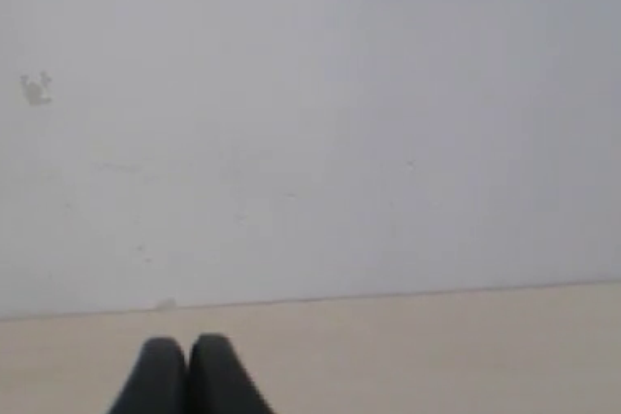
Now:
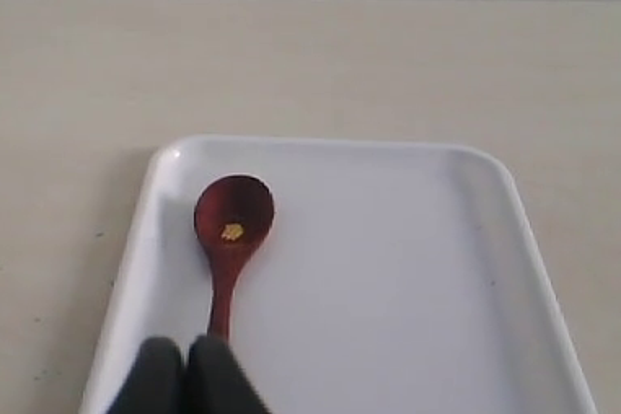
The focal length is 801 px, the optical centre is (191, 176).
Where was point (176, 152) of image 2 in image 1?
out of view
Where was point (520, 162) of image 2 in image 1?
out of view
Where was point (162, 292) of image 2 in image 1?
out of view
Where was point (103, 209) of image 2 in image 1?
out of view
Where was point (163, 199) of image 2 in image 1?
out of view
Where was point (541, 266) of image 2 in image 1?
out of view
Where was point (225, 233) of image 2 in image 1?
out of view
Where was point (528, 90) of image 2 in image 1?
out of view
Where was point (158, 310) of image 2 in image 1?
out of view
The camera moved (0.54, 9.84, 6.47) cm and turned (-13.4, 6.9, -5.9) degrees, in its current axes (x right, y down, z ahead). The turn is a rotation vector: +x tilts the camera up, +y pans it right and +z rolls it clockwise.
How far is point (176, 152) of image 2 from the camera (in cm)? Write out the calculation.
Same point in image 1: out of view, so can't triangulate
Estimated depth ~ 47.0 cm
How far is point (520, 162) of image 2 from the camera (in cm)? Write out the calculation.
Same point in image 1: out of view, so can't triangulate
Estimated depth ~ 46.6 cm
